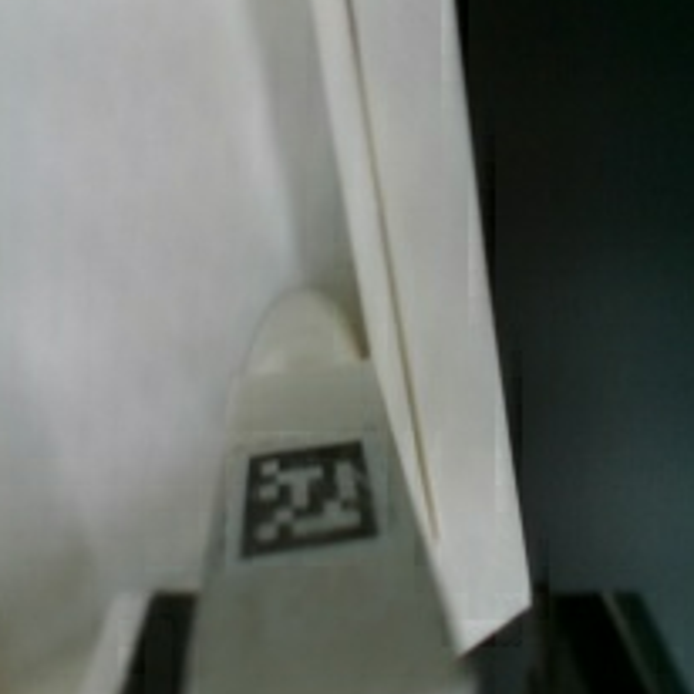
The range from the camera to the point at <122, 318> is 6 inches.
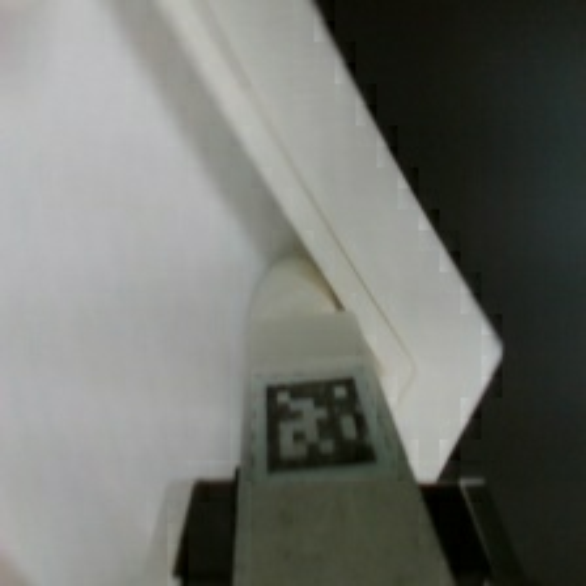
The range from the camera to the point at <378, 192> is 5 inches.
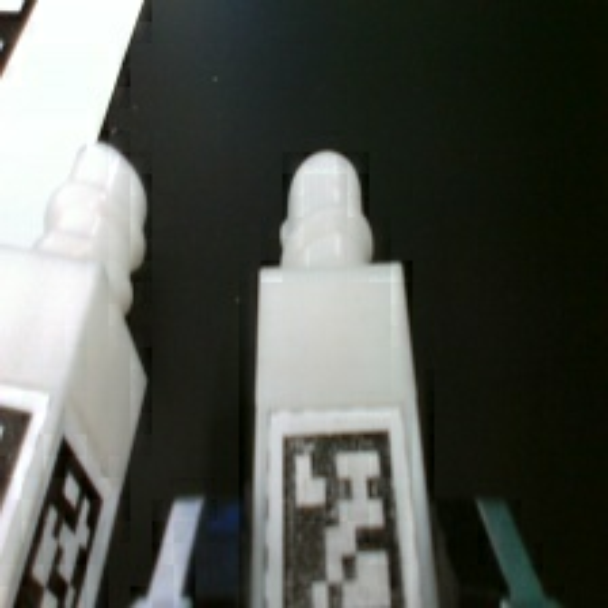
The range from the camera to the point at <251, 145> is 6 inches.
